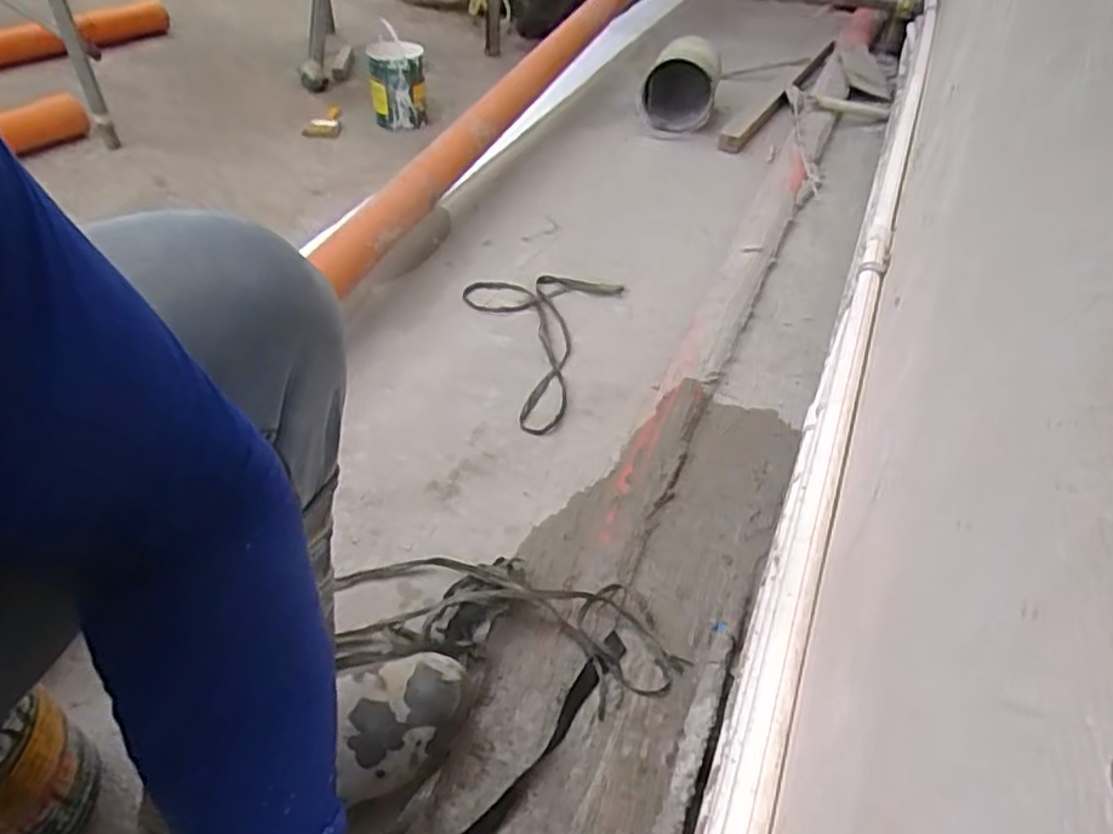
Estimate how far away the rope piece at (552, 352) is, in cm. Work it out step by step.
Endpoints: (462, 292), (625, 292)
True span ≈ 26.5 cm
Apparent span = 625 − 462 = 163 px
Focal length ≈ 760 px
Distance = focal length × true span / apparent span = 760 × 26.5 / 163 = 123.6 cm
